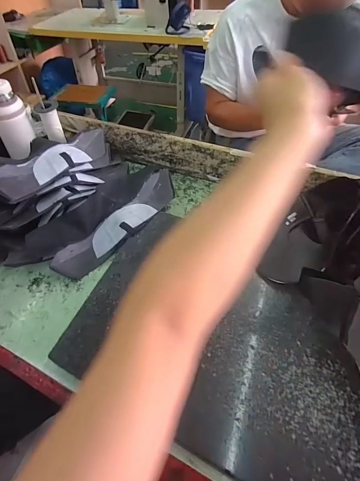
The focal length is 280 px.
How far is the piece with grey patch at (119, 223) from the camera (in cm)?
59.4
